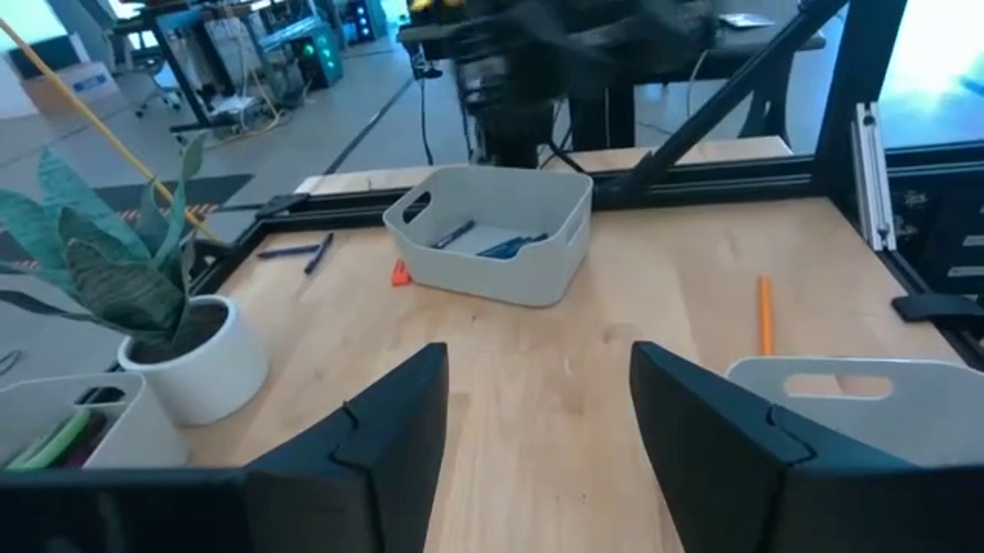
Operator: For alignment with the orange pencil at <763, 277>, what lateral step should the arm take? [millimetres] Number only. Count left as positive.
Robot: -240
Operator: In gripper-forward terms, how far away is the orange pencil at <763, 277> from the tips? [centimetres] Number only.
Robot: 34.3
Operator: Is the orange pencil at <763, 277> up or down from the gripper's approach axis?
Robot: down
